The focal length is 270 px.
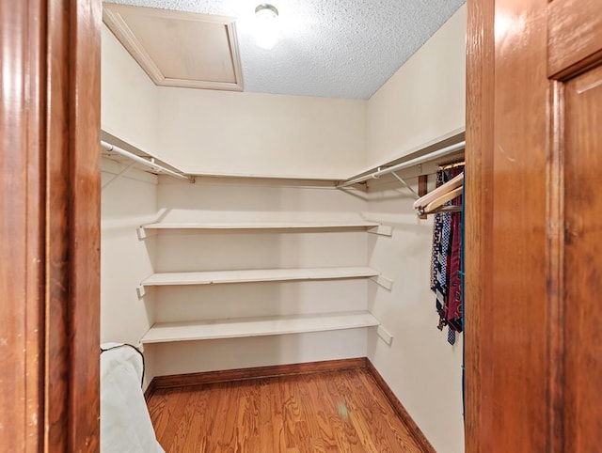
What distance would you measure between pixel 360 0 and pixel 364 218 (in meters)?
1.55

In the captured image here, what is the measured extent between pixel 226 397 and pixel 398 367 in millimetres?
1309

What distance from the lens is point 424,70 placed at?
159 cm

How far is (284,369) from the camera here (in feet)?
7.52

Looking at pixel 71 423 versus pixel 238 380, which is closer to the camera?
pixel 71 423

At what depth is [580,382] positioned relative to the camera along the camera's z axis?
327 millimetres

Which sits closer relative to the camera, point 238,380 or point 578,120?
point 578,120

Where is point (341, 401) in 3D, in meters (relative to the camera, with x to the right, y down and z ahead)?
(0.30, 1.30, 1.97)

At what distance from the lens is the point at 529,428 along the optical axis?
371 millimetres

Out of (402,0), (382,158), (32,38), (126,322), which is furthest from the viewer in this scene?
(382,158)

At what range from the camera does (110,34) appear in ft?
4.77

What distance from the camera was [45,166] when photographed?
34cm

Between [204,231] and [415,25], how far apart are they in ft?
6.45

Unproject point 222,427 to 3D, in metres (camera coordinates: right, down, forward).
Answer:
(-0.52, 1.32, 1.75)

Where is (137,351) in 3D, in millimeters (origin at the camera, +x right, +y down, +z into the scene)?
(-790, 603, 1287)

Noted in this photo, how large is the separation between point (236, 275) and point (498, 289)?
6.16 ft

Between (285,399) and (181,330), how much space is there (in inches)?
37.4

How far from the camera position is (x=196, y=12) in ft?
4.48

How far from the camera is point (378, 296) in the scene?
223cm

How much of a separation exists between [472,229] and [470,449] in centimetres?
42

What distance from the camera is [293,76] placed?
6.52 ft

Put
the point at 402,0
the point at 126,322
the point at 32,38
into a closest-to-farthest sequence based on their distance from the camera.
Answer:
the point at 32,38 < the point at 402,0 < the point at 126,322

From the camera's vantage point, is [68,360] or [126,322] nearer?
[68,360]
